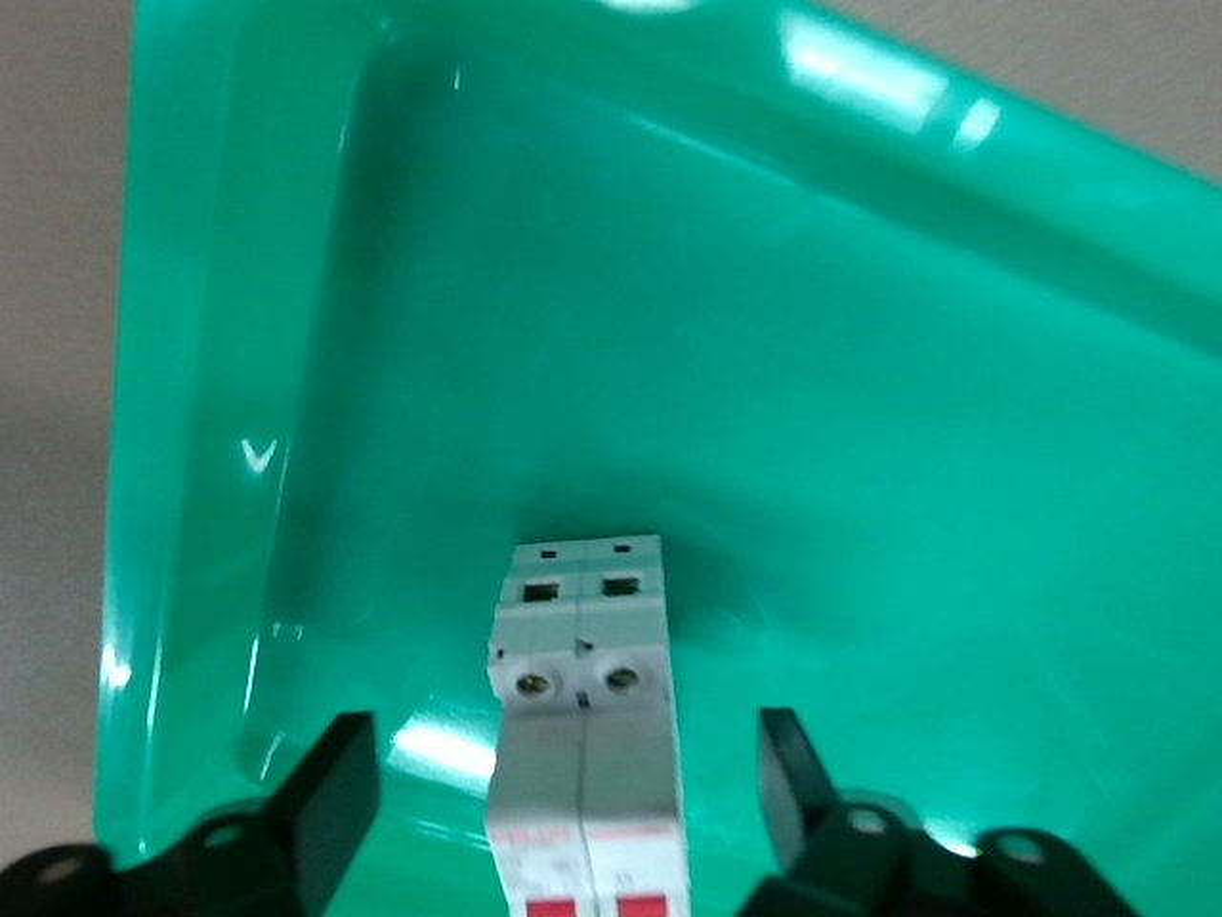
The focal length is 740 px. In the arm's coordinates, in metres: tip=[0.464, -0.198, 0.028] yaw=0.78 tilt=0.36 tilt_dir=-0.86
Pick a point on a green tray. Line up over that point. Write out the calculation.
Green tray: at (764, 381)
Where the gripper would land: (567, 730)
Offset right in the picture: about 0.043 m
Offset up in the picture: about 0.070 m
Picture right, in the arm's axes = (cos(yaw), sin(yaw)) = (cos(0.78), sin(0.78)) = (0.711, 0.703)
Picture up, in the arm's axes = (-sin(yaw), cos(yaw)) = (-0.703, 0.711)
Move = offset right * picture right + offset up * picture up = 0.043 * (0.711, 0.703) + 0.070 * (-0.703, 0.711) = (-0.019, 0.080) m
New position = tip + move = (0.464, -0.198) + (-0.019, 0.080) = (0.445, -0.118) m
Length of the move = sqrt((-0.019)^2 + 0.080^2) = 0.082 m
Lined up to begin with (within 0.02 m)? 0.082 >= 0.02, so no
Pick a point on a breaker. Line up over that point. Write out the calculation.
Breaker: at (577, 767)
Where the gripper would land: (567, 730)
Offset right in the picture: about 0.005 m
Offset up in the picture: about 0.018 m (measured in the arm's xy plane; from this camera angle, the point appears below the landing spot)
Picture right, in the arm's axes = (cos(yaw), sin(yaw)) = (cos(0.78), sin(0.78)) = (0.711, 0.703)
Picture up, in the arm's axes = (-sin(yaw), cos(yaw)) = (-0.703, 0.711)
Move = offset right * picture right + offset up * picture up = 0.005 * (0.711, 0.703) + 0.018 * (-0.703, 0.711) = (-0.009, 0.016) m
New position = tip + move = (0.464, -0.198) + (-0.009, 0.016) = (0.455, -0.182) m
Length of the move = sqrt((-0.009)^2 + 0.016^2) = 0.018 m
Lined up to begin with (within 0.02 m)? 0.018 < 0.02, so yes
